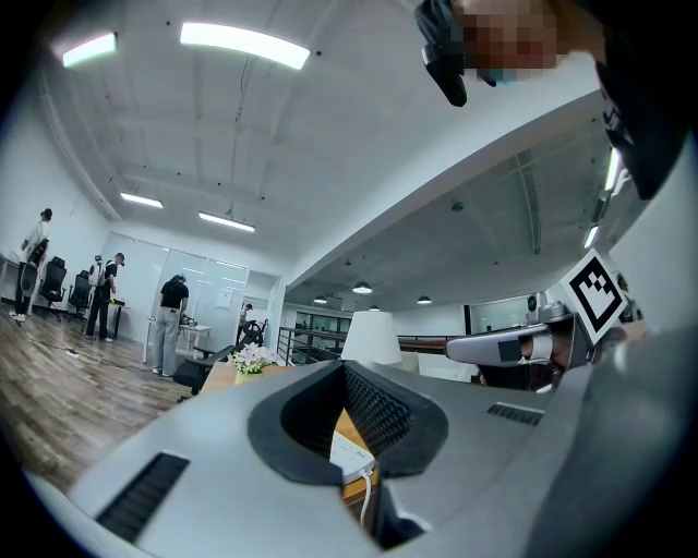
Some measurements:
Question: Is the gap between the camera and the spot at (275,171) smaller than 1 meter?
(A) Yes
(B) No
Answer: B

Question: Distance of the spot at (457,349) from the lens?
(A) 0.19 meters
(B) 0.13 meters
(C) 0.29 meters
Answer: B

Question: Which lies at a shorter distance from the camera: the spot at (359,254) or the spot at (310,189)?
(A) the spot at (310,189)
(B) the spot at (359,254)
Answer: A

Question: Please report the distance between the lens and the spot at (351,343).
(A) 0.81 meters
(B) 0.52 meters
Answer: B

Question: What depth does the camera see the spot at (357,201) at?
(A) 1.05 meters
(B) 2.13 meters
(C) 4.33 meters
(D) 8.78 meters
Answer: B

